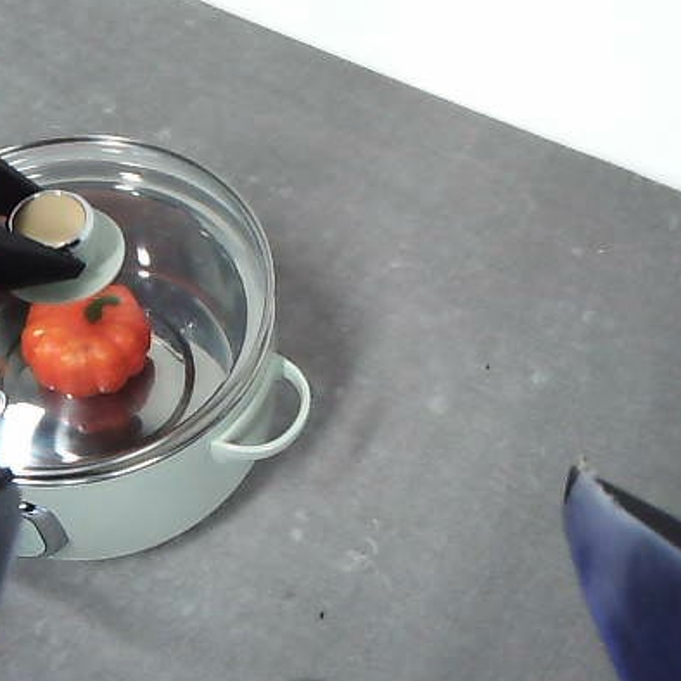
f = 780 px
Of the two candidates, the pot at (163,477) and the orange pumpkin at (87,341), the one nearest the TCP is the pot.
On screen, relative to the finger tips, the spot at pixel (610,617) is lower.
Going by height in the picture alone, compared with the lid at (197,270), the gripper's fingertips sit lower.
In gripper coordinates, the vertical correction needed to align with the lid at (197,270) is 7.9cm down.
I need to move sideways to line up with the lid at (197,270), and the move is 6.6cm left.
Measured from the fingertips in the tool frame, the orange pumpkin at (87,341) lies 12.9cm left, 10.7cm down and 33.9cm forward.
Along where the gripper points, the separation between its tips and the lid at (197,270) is 40.0cm.
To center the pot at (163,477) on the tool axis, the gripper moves 7.2cm left and 15.7cm down.
